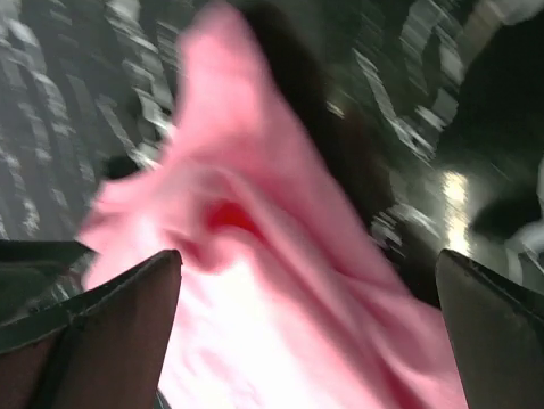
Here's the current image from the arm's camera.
How far do the arm's fingertips sit from the pink cloth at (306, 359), in millimetres? Digits only.

44

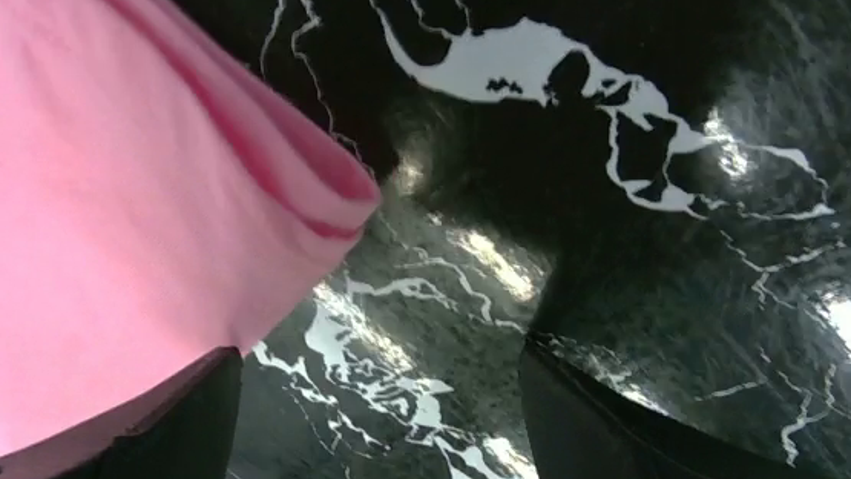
How far do the arm's fingertips sit from the pink cloth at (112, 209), in millimetres? Digits only.

75

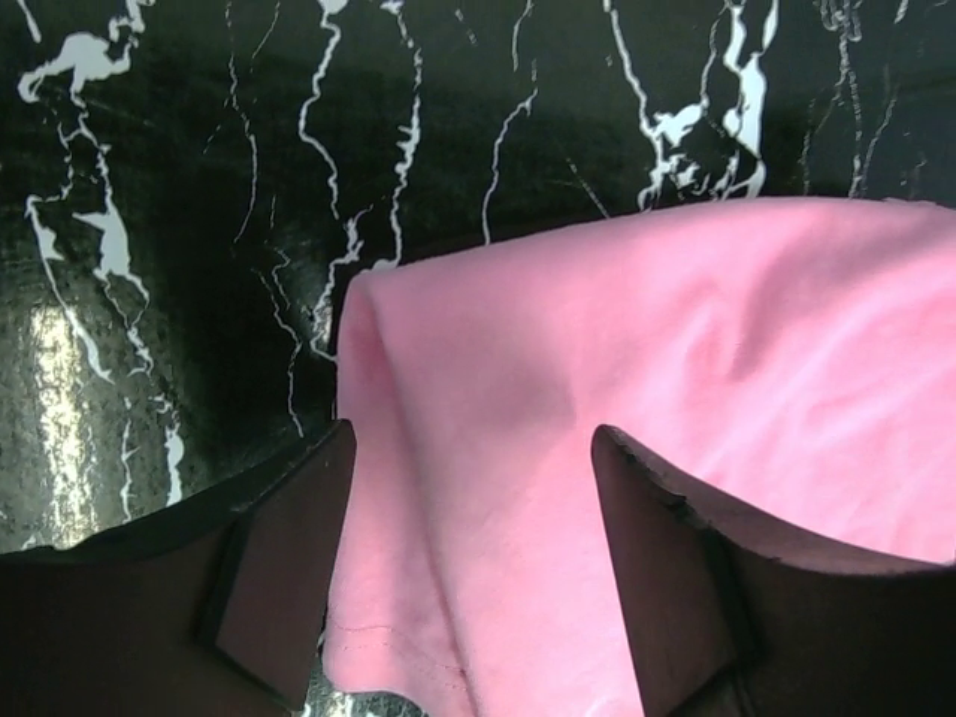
How far do the arm's fingertips sit from the pink cloth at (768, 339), in millimetres? Digits only.

104

